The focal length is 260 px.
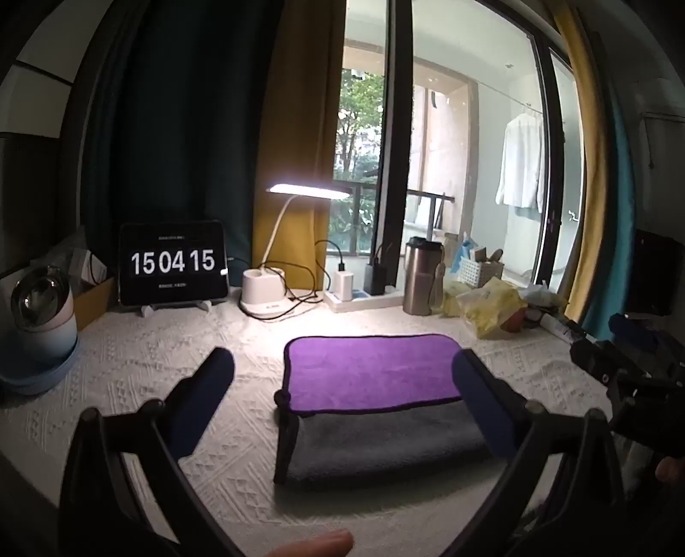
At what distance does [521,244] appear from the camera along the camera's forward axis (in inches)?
78.46

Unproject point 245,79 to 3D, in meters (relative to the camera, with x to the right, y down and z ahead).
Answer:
(-0.204, -0.424, 0.418)

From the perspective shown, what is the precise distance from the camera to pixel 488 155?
6.509 ft

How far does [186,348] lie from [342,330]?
0.902 ft

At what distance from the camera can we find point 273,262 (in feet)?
1.866

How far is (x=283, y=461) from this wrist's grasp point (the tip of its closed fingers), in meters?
0.136

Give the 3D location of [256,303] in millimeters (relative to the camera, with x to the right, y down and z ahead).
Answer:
(-173, 55, 523)

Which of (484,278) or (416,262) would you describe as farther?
(484,278)

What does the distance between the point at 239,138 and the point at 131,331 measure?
0.441 metres

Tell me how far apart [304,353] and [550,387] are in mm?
400

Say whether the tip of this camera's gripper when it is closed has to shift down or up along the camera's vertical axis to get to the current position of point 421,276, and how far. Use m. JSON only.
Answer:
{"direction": "up", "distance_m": 0.037}

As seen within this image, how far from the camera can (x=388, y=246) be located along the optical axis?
2.451 feet

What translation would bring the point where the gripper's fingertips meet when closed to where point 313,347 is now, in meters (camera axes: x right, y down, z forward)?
(-0.042, 0.075, 0.272)

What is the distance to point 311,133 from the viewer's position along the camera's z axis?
0.476 meters

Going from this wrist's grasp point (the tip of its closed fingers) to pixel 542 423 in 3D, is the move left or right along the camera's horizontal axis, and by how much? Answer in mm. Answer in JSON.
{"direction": "right", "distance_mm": 62}

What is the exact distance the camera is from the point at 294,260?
0.576 meters

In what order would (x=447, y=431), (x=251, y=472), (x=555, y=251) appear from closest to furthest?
1. (x=251, y=472)
2. (x=447, y=431)
3. (x=555, y=251)

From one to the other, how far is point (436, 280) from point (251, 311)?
383 millimetres

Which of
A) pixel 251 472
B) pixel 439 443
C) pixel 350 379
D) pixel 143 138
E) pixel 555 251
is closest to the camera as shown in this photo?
pixel 251 472

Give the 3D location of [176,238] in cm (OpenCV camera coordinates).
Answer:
(-35.2, -8.4, 48.0)

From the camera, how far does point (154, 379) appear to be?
261 millimetres

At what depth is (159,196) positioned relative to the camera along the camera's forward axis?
0.480 m

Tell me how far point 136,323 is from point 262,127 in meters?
0.462

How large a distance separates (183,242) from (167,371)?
12.06 inches

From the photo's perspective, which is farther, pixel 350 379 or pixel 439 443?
pixel 350 379

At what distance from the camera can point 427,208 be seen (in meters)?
2.373
